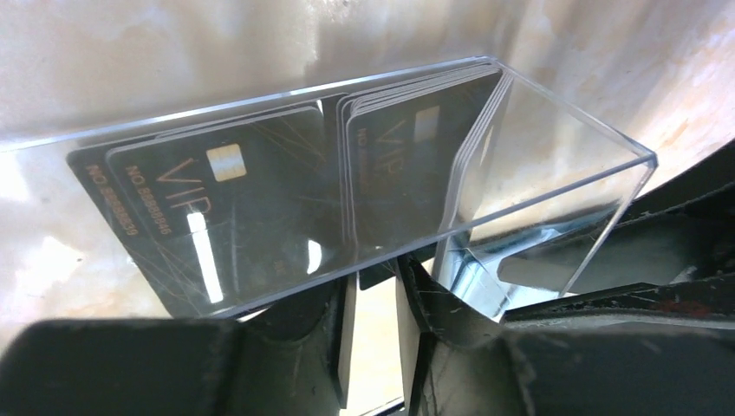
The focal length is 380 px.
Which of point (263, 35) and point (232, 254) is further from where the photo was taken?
point (232, 254)

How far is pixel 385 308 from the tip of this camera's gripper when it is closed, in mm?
83

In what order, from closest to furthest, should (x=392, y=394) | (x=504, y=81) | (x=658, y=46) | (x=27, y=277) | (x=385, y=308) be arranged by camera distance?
(x=27, y=277)
(x=504, y=81)
(x=658, y=46)
(x=385, y=308)
(x=392, y=394)

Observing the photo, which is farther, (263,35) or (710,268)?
(710,268)

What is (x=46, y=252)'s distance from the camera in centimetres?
10.7

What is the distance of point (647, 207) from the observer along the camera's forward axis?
0.129 metres

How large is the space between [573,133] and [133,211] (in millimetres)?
189

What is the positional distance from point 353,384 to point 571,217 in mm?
197

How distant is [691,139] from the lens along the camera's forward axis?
9.71 inches

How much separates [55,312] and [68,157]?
0.062 meters

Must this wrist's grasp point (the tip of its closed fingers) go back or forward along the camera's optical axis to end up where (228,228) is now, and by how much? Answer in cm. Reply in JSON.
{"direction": "back", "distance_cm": 2.0}

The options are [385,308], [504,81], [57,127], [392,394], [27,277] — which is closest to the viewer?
[57,127]

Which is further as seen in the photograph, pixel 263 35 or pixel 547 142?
pixel 547 142

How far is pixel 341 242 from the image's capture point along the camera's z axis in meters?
0.162

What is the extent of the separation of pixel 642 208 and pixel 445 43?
8.9cm

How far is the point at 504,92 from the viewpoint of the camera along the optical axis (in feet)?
0.468

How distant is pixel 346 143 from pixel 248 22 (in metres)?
0.049

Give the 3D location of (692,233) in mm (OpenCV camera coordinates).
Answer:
(108, 9, 126)

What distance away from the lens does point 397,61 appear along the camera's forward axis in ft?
0.374

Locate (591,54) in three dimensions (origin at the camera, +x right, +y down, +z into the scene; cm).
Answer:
(8.8, -6.2, 14.9)

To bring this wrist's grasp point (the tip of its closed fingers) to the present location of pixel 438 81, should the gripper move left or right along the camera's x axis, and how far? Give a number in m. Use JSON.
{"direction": "right", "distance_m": 0.022}

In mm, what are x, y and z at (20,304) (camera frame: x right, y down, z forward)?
(-109, 30, 114)

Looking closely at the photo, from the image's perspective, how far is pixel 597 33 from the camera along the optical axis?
0.143 meters

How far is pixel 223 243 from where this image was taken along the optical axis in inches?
5.23

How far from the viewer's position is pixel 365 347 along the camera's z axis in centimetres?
24.7

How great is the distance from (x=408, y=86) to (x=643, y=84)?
0.134m

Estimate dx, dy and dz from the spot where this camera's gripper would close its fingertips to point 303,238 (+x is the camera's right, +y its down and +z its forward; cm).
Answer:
(-2.8, -0.7, 0.1)
